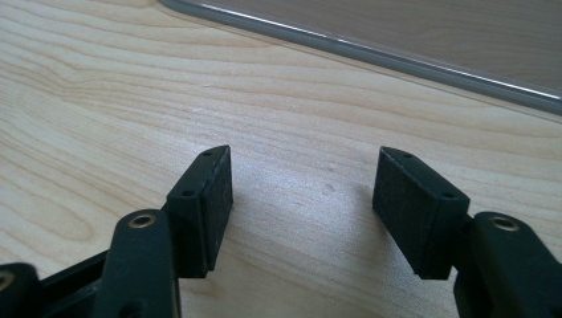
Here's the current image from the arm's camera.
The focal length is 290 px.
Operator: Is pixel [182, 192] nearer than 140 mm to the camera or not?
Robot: yes
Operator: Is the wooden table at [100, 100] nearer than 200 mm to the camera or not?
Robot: yes
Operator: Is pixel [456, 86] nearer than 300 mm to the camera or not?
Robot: yes
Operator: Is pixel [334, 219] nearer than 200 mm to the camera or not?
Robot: yes
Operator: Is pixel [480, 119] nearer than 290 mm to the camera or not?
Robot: yes
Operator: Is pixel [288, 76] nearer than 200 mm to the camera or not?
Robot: yes
